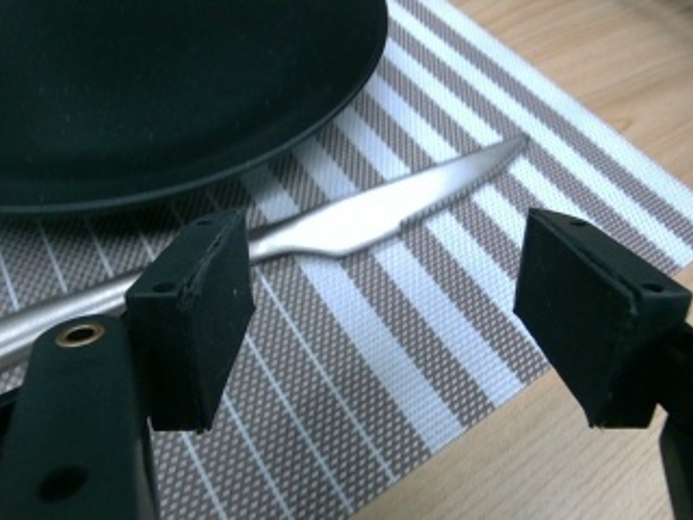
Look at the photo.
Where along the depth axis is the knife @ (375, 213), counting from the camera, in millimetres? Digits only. 158
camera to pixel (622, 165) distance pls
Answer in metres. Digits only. 0.189
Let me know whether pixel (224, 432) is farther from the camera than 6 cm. yes
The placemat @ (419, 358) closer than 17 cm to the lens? yes
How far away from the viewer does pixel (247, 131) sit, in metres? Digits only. 0.158
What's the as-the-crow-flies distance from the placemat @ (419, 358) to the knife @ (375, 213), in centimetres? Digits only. 5.1
